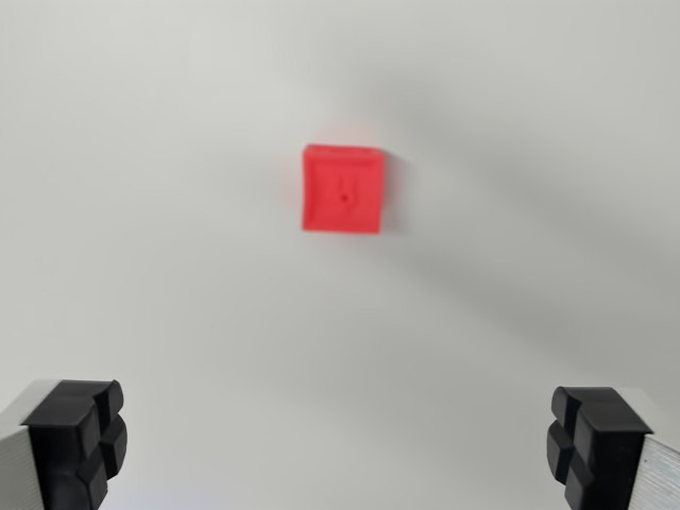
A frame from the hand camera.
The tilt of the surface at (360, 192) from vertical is 84 deg.
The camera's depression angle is 73 deg.
